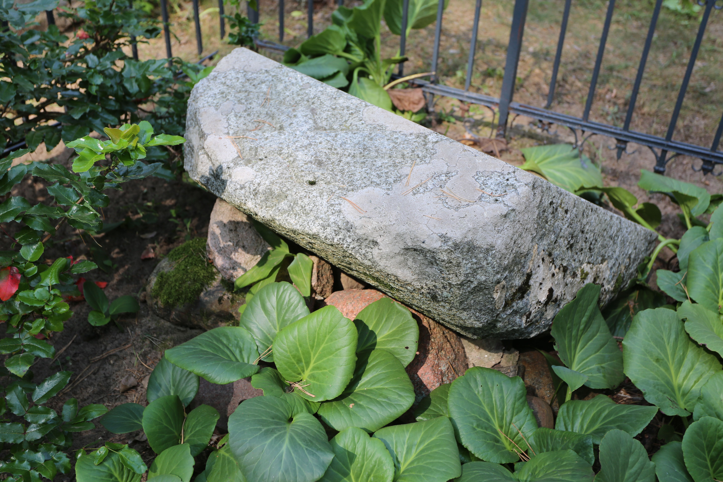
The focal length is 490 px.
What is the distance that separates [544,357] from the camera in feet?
7.22

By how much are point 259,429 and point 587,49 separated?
4.43m

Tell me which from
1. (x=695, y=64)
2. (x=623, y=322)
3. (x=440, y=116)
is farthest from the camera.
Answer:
(x=695, y=64)

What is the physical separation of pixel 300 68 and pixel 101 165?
4.19 feet

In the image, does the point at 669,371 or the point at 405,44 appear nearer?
the point at 669,371

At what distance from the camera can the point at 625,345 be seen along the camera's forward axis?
1937 mm

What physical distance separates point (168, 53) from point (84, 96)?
106 cm

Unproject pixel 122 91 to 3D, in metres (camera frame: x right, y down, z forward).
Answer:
(-1.16, -0.73, 2.38)

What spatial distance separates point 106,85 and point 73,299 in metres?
1.05

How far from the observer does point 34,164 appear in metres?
1.60

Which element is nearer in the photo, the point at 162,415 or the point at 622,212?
the point at 162,415

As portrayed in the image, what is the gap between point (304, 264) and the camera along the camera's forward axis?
2.12m

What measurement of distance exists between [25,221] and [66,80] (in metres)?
1.05

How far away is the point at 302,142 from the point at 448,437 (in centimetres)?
122

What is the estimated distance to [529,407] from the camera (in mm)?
1802

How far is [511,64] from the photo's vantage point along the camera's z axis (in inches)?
121

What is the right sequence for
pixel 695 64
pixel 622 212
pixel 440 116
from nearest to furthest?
pixel 622 212, pixel 440 116, pixel 695 64

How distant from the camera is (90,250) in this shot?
2.60 m

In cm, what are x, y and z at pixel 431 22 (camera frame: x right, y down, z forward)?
(46, -142, 320)

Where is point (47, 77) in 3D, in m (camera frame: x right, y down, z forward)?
(-1.40, -0.73, 2.19)

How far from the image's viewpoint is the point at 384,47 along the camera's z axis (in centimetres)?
417

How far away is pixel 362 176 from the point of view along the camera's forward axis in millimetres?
1820

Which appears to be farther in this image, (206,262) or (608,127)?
(608,127)
